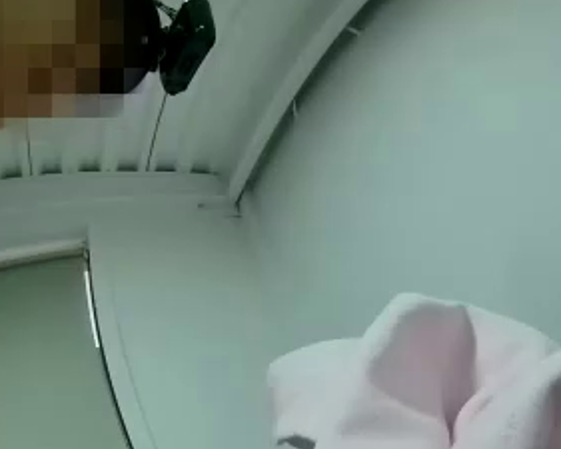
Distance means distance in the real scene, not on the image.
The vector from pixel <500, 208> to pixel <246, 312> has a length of 152 cm.
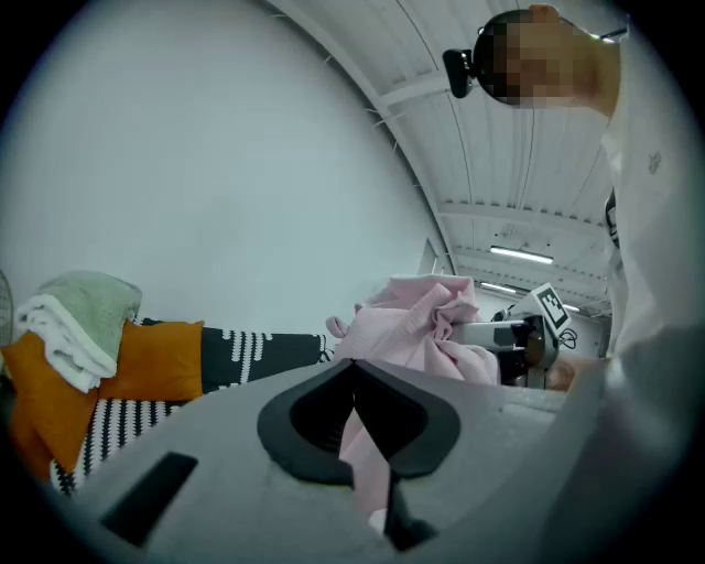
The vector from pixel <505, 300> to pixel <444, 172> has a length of 486 cm.
